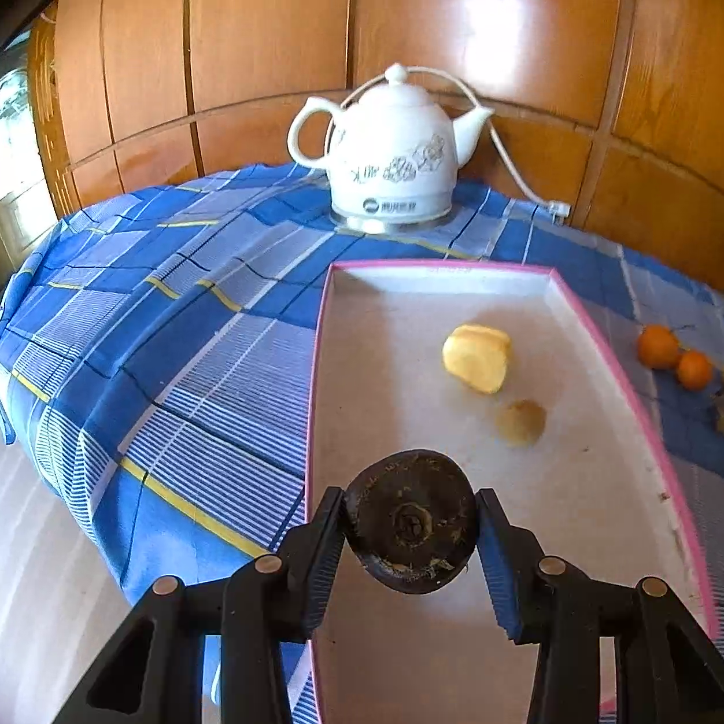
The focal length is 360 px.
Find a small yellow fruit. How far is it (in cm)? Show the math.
Location: (476, 351)
Endpoints: (468, 384), (483, 326)
Apparent span = √((483 - 468)² + (384 - 326)²) = 60 px
Physical span ≈ 3.8 cm
Depth = focal length × physical span / apparent span = 360 × 3.8 / 60 = 22.8 cm
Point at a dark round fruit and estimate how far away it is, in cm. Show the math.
Location: (412, 515)
Endpoints: (354, 553), (472, 491)
Apparent span = √((472 - 354)² + (553 - 491)²) = 133 px
Physical span ≈ 4.1 cm
Depth = focal length × physical span / apparent span = 360 × 4.1 / 133 = 11.1 cm
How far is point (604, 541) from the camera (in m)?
0.16
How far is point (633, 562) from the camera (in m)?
0.15
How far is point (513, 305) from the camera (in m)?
0.28
